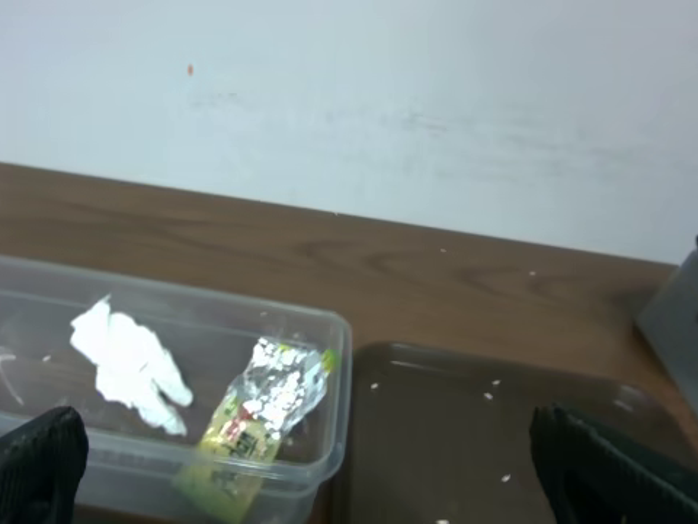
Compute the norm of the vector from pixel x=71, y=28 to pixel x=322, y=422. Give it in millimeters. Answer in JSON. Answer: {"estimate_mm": 542}
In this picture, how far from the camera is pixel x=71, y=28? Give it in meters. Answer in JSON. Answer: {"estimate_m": 0.533}
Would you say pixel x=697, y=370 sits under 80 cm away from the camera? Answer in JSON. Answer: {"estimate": true}
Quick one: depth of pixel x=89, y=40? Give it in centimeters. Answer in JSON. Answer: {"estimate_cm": 54.0}
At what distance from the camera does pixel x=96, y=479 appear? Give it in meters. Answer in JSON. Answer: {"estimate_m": 0.273}
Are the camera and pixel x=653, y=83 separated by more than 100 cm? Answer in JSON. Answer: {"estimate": false}
